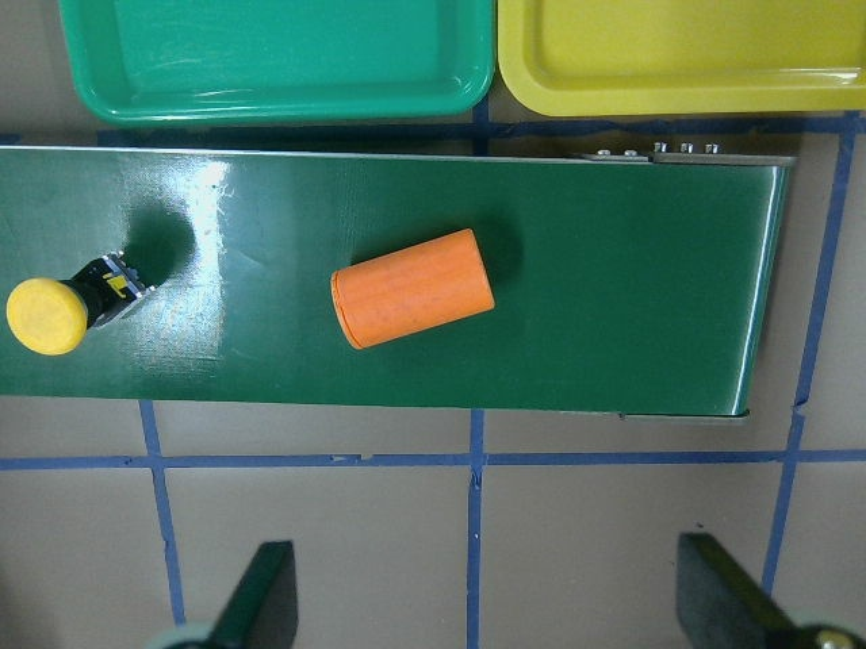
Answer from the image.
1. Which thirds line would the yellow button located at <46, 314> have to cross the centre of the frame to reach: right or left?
right
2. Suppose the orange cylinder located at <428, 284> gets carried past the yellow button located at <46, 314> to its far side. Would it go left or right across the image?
left
